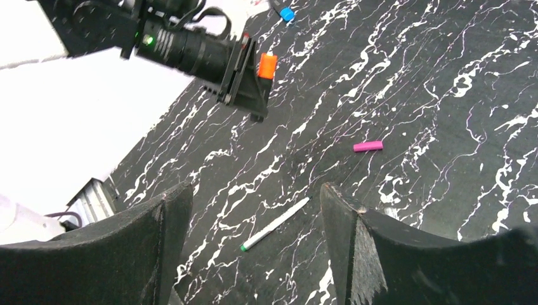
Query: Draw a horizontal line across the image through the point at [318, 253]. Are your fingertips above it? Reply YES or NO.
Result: YES.
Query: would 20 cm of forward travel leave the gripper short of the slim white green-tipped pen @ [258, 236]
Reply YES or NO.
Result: NO
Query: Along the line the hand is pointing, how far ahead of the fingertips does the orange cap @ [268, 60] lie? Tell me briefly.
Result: About 27.9 cm.
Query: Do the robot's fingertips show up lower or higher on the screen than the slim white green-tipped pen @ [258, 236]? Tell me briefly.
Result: In the frame, the robot's fingertips appear higher than the slim white green-tipped pen @ [258, 236].
